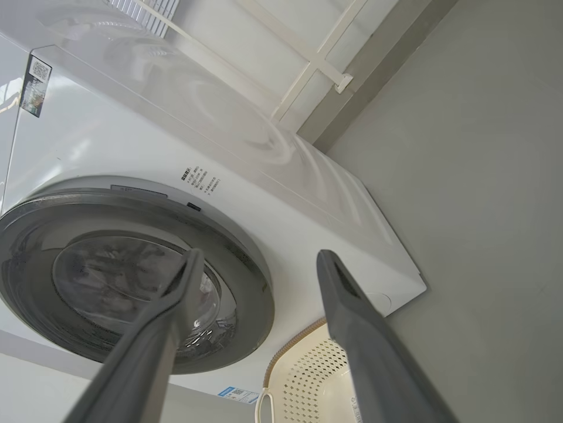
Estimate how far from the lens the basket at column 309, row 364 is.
about 25.5 inches
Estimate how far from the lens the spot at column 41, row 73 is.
about 12.0 inches
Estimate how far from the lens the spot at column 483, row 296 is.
about 20.2 inches
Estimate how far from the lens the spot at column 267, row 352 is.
about 25.6 inches
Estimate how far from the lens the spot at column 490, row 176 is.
about 24.7 inches
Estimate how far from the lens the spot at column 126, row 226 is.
about 15.4 inches
